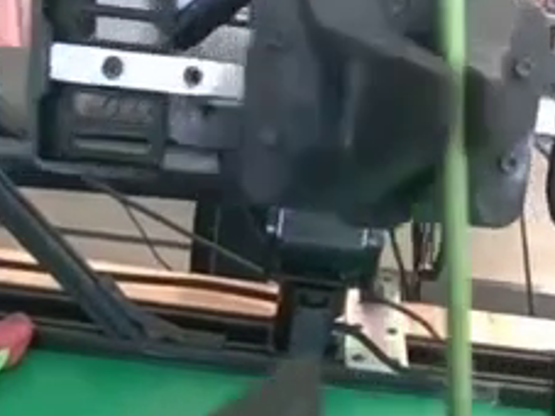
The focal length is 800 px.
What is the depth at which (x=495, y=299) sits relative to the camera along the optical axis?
2.821 m

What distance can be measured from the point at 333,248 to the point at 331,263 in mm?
14

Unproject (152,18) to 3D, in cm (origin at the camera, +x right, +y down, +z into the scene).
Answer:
(-3.2, -5.0, 21.8)

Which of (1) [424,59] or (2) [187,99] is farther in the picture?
(2) [187,99]

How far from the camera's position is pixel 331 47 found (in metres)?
0.180

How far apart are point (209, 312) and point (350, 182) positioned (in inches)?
20.94

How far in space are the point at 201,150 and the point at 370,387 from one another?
0.452 meters

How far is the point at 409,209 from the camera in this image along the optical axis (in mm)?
185

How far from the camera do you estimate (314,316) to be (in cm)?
62.1

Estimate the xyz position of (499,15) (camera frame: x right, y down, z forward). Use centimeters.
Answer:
(5.3, -4.6, 18.7)

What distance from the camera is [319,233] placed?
1.943ft

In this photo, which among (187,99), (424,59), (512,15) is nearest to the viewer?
(424,59)

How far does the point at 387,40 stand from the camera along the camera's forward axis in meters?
0.156

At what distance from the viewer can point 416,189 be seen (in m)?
0.173

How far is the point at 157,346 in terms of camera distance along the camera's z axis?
0.635 meters

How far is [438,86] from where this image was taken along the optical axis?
136mm

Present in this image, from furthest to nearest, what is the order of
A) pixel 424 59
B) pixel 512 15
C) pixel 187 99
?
pixel 187 99 > pixel 512 15 > pixel 424 59

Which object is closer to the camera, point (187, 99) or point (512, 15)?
point (512, 15)

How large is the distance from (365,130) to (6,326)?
1.702 feet

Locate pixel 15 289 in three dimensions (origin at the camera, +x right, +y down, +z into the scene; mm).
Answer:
(-217, 70, 690)

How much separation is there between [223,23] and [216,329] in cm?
48.5
